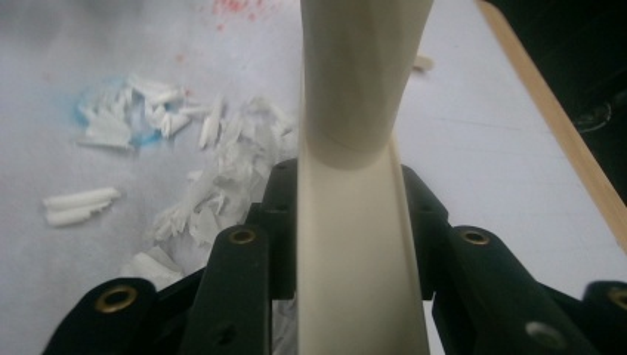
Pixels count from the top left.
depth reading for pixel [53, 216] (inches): 5.5
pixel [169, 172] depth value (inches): 6.6
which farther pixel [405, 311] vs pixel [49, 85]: pixel [49, 85]
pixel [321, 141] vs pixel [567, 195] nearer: pixel [321, 141]
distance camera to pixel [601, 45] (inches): 42.9
